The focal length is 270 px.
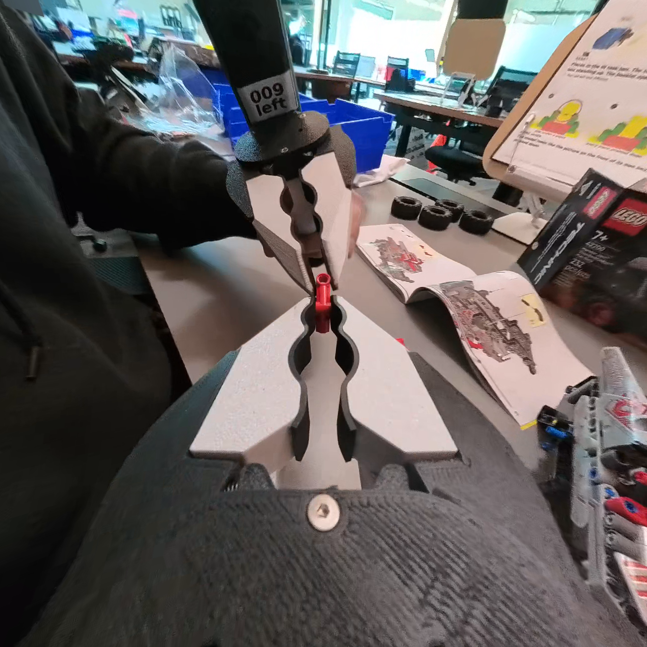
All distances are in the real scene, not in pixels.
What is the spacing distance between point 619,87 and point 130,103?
44.62 inches

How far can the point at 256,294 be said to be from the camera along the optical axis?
1.019 feet

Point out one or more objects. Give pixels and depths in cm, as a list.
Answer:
- picture board (577, 87): 39.9 cm
- grey table (217, 280): 32.0 cm
- dark lego box (595, 245): 31.1 cm
- open instruction booklet (472, 315): 27.4 cm

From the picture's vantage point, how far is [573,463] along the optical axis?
0.169 metres

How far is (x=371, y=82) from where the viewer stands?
4179mm

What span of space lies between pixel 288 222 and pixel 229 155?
0.668 metres

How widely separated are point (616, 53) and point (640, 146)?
143mm

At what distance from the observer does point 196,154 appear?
0.953 feet

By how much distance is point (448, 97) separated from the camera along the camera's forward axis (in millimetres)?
2144

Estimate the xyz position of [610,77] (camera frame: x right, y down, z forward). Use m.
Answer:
(0.398, -0.341, 0.376)

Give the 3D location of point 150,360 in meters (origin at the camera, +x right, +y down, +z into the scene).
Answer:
(-0.130, 0.028, 0.204)

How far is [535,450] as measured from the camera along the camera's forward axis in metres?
0.212

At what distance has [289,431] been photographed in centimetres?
6.9

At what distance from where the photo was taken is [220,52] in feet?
0.531

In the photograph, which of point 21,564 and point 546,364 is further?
point 546,364

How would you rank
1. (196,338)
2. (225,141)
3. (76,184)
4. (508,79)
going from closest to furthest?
(196,338)
(76,184)
(225,141)
(508,79)

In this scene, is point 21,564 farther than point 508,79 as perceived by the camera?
No

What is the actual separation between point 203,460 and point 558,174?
57.0cm
